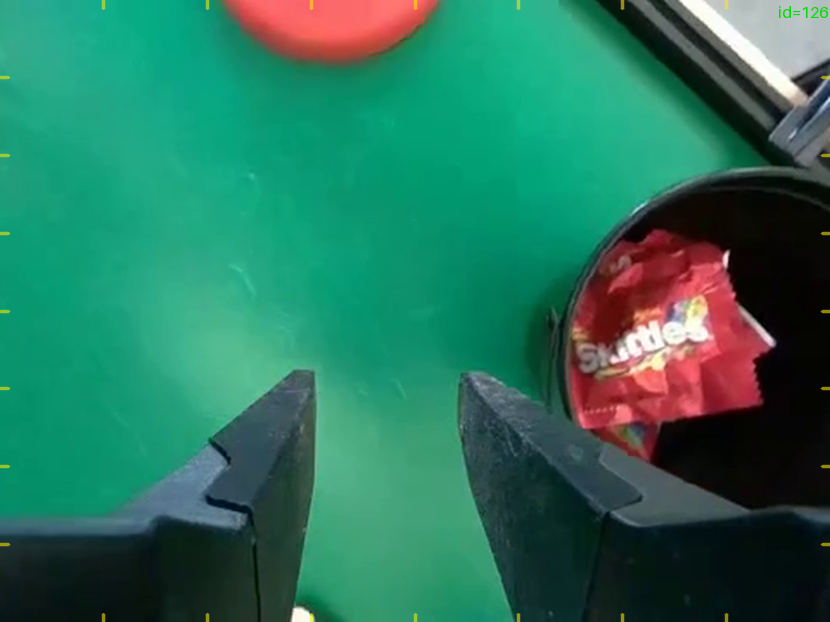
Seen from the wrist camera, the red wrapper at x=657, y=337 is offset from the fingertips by 12.7 centimetres to the right.
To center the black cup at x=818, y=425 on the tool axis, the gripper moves 19.5 centimetres to the right and 7.8 centimetres down.
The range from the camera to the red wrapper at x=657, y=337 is 24.9 centimetres.
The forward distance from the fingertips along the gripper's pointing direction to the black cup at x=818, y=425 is 11.6 centimetres.
